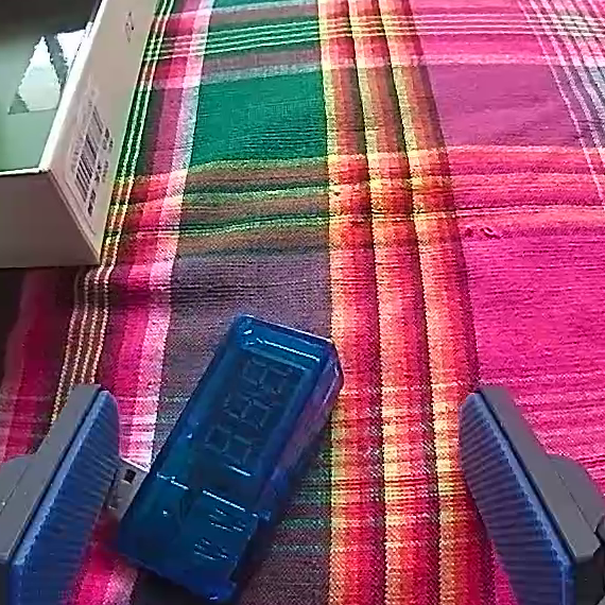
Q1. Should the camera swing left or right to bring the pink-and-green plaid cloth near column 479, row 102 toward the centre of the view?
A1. right

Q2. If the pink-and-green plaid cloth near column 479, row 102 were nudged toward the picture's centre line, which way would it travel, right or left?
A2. left

